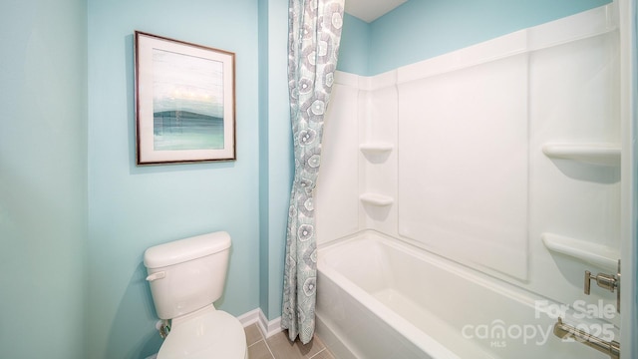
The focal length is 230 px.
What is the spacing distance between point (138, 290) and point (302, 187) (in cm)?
112

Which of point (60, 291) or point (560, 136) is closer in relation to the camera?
point (60, 291)

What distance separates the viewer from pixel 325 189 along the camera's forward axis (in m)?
1.91

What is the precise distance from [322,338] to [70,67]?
1983 mm

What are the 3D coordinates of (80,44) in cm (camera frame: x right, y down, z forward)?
(-109, -61, 103)

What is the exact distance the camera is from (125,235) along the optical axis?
1242 mm

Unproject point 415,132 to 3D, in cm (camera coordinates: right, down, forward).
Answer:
(75, -37, 176)

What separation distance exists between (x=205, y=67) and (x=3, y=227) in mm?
1146

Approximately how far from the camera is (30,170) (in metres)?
0.70

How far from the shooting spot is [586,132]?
1059 millimetres

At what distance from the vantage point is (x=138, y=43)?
1181 mm

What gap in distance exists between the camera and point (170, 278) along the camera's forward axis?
3.88 feet

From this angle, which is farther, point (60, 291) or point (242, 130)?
point (242, 130)

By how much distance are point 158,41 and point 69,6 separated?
346 millimetres

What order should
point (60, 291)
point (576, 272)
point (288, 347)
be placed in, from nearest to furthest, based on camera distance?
1. point (60, 291)
2. point (576, 272)
3. point (288, 347)

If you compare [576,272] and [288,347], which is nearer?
[576,272]

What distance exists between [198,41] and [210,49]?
9 cm

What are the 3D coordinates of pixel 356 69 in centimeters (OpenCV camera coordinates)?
(34, -101, 206)

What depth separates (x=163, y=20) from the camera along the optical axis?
129cm

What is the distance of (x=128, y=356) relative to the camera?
4.24 ft

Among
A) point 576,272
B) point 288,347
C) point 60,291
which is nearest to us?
point 60,291

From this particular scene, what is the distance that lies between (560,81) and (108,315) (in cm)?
265

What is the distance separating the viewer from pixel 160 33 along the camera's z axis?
4.22 feet
